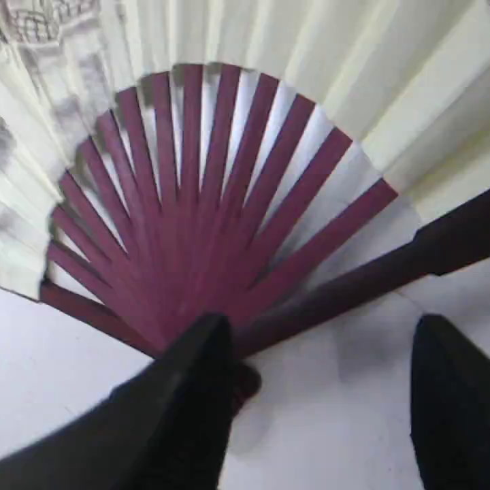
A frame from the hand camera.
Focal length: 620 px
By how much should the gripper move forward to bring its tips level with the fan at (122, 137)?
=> 5.1 inches.
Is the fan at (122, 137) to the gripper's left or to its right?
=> Left.
